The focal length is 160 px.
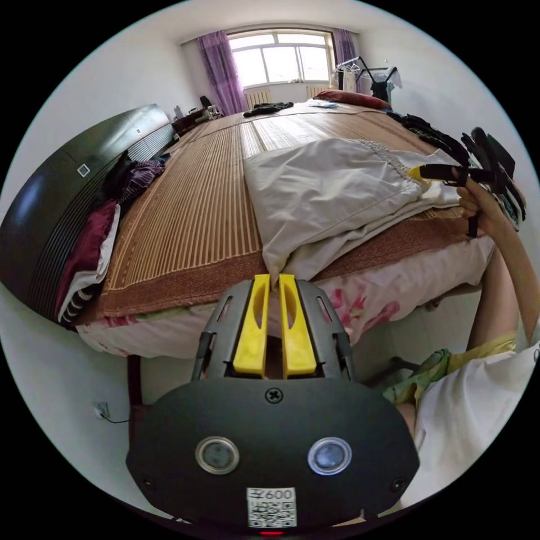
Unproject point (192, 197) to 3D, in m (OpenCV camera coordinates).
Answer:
(-0.297, -0.289, 0.502)

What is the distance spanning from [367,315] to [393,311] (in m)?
0.108

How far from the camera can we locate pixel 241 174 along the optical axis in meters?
0.517

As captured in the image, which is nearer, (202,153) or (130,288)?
(130,288)

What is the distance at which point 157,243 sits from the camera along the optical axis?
0.416 metres

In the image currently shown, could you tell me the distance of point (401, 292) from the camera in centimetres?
29.8

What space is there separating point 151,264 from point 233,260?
0.270 metres

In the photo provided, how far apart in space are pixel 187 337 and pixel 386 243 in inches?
20.26

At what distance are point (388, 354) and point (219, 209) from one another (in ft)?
4.270

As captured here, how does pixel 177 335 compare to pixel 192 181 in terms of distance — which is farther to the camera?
pixel 192 181

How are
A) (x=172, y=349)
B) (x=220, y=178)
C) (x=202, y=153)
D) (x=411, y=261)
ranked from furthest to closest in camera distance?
(x=202, y=153) → (x=220, y=178) → (x=172, y=349) → (x=411, y=261)

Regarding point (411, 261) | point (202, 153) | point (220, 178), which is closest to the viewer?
point (411, 261)

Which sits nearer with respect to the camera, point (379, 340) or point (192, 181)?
point (192, 181)

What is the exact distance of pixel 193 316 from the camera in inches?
12.49

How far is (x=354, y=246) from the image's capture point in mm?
294

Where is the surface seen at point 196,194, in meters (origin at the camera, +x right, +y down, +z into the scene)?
(-0.285, -0.298, 0.504)

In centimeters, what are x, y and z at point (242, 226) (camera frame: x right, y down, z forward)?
(-7.6, -12.0, 37.8)

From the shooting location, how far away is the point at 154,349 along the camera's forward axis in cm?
38.3

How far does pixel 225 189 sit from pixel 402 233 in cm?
54.1

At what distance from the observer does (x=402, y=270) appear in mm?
281

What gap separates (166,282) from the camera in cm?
33.5

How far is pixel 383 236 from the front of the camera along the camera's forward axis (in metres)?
0.301

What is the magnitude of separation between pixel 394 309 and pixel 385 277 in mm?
133
